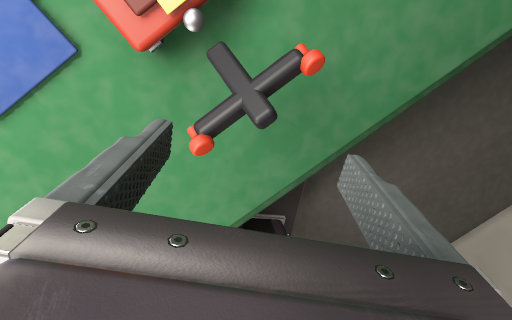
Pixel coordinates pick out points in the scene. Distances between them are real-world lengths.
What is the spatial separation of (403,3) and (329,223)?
4.197 ft

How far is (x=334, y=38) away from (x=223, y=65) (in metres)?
0.285

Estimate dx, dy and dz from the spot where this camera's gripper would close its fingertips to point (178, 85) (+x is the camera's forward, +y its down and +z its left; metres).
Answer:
(0.341, -0.132, 0.143)

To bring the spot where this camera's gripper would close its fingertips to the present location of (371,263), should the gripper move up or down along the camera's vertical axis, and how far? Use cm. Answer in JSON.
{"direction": "down", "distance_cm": 2.9}

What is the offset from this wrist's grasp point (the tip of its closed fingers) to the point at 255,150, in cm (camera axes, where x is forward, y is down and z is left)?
(41.6, -1.7, 0.3)

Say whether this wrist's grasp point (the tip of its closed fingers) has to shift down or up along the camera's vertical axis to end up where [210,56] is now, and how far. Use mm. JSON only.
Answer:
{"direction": "up", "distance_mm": 128}

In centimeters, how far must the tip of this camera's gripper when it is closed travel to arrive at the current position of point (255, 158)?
42.3

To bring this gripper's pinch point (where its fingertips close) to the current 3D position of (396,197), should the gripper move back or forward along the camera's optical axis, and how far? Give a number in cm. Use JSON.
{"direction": "back", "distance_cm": 4.9}

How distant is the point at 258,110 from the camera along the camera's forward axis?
1.077 feet

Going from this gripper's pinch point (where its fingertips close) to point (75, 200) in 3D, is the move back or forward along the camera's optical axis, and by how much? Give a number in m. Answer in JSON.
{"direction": "back", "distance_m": 0.097}

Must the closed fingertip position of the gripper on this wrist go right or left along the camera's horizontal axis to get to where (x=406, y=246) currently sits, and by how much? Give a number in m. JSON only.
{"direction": "right", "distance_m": 0.056}

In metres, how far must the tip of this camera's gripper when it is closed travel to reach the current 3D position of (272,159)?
0.432

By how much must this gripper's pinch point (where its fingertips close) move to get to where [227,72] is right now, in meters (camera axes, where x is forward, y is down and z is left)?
(0.167, -0.103, 0.036)

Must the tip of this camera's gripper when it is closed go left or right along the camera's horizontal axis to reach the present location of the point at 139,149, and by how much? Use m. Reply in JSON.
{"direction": "left", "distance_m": 0.055}

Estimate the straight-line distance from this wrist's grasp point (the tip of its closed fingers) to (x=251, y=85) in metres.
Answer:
0.175

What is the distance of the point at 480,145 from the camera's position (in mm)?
1596

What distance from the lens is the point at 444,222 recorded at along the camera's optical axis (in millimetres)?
1778

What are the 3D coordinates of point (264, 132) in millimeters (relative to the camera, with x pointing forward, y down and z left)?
(590, -56, -17)

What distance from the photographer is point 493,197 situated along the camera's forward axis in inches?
69.50
